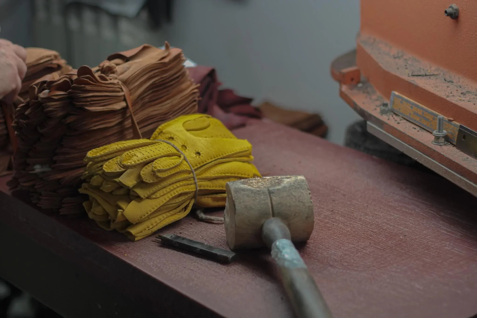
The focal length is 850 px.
Q1. Could you tell me the width of the metal label plate at pixel [421, 116]? Tell me briefly.
A1. About 27 mm across.

Q2. what length is the threaded screw at pixel [439, 131]
Tell me briefly.
A2. Around 38 mm, longest side.

Q3. How far does the camera sit from the bundle of yellow leather glove at pixel [163, 174]? Tell me briefly.
A3. Maybe 1073 mm.

Q4. To pick up the wooden mallet head at pixel [265, 208], how wide is it across? Tell me briefly.
A4. Around 79 mm, I'd say.

Q5. Estimate the distance between the camera and the metal label plate at pixel [421, 116]. Answer in a sentence.
A5. It's 1143 mm away.

Q6. What width must the gripper clear to close on the bundle of yellow leather glove at pixel [163, 174]? Answer in a sentence.
A6. It measures about 109 mm.

